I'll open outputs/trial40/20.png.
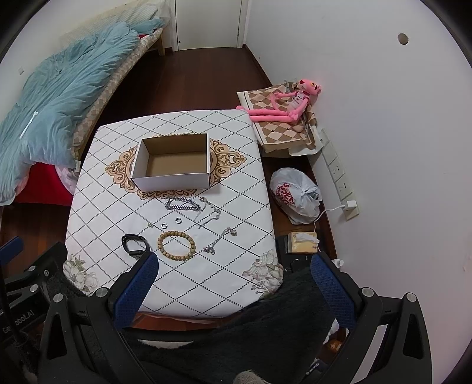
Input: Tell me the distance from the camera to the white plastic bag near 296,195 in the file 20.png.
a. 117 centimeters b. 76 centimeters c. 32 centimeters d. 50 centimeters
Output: b.
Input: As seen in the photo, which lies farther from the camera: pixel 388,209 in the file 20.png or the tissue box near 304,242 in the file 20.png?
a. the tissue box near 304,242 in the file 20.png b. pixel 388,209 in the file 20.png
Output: a.
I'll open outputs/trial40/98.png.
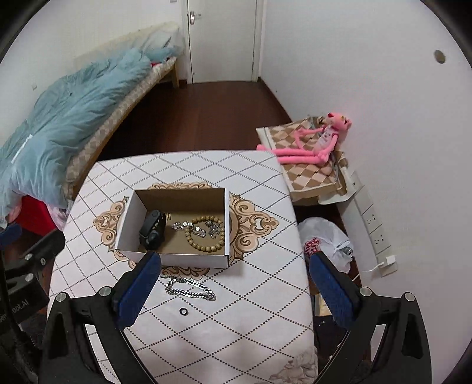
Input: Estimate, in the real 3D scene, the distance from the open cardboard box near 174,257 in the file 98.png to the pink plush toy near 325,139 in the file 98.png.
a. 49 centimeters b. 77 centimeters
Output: b.
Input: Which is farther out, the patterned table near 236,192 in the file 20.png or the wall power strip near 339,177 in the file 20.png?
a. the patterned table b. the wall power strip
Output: b.
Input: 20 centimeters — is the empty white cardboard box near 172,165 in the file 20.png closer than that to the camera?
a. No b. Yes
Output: a.
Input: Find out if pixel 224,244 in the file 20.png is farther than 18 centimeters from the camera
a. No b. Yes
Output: b.
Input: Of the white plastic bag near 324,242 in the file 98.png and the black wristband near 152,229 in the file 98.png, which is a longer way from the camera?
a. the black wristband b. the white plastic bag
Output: b.
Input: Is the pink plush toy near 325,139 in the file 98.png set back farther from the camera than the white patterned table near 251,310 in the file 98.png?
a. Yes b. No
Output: a.
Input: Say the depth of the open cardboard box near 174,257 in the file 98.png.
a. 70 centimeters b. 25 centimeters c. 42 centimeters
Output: b.
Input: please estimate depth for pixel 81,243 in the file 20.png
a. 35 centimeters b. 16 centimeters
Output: a.
